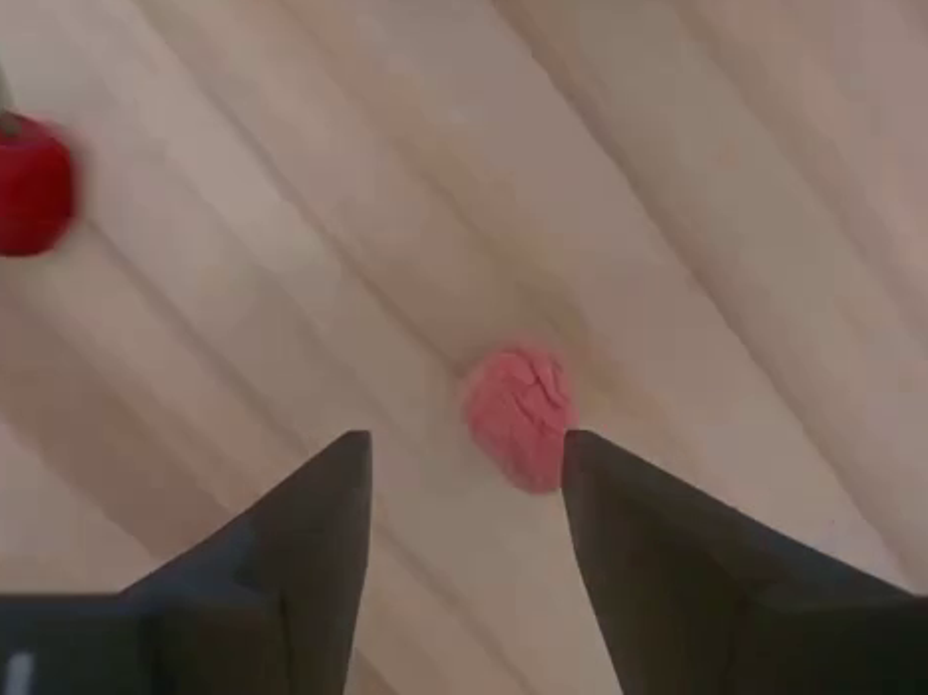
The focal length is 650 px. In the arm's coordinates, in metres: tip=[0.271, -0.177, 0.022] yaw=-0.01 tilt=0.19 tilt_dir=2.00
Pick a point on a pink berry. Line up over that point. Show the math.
Pink berry: at (520, 417)
Where the gripper would land: (475, 393)
Gap right in the image ≈ 0.010 m
Gap up in the image ≈ -0.004 m
Image right, in the arm's axes = (cos(yaw), sin(yaw)) = (cos(-0.01), sin(-0.01)) = (1.000, -0.010)
Image up, in the arm's axes = (-sin(yaw), cos(yaw)) = (0.010, 1.000)
Move = gap right × image right + gap up × image up = 0.010 × (1.000, -0.010) + (-0.004) × (0.010, 1.000) = (0.010, -0.004) m
Goal = tip + move = (0.271, -0.177) + (0.010, -0.004) = (0.281, -0.181) m
Distance to move = √(0.010² + (-0.004)²) = 0.011 m
Lined up already (within 0.02 m)? 0.011 < 0.02, so yes
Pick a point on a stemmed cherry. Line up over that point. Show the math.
Stemmed cherry: at (18, 182)
Where the gripper would land: (475, 393)
Gap right in the image ≈ -0.093 m
Gap up in the image ≈ 0.045 m
Image right, in the arm's axes = (cos(yaw), sin(yaw)) = (cos(-0.01), sin(-0.01)) = (1.000, -0.010)
Image up, in the arm's axes = (-sin(yaw), cos(yaw)) = (0.010, 1.000)
Move = gap right × image right + gap up × image up = -0.093 × (1.000, -0.010) + 0.045 × (0.010, 1.000) = (-0.093, 0.046) m
Goal = tip + move = (0.271, -0.177) + (-0.093, 0.046) = (0.178, -0.131) m
Distance to move = √((-0.093)² + 0.046²) = 0.104 m
Lined up already (within 0.02 m)? 0.104 ≥ 0.02, so no
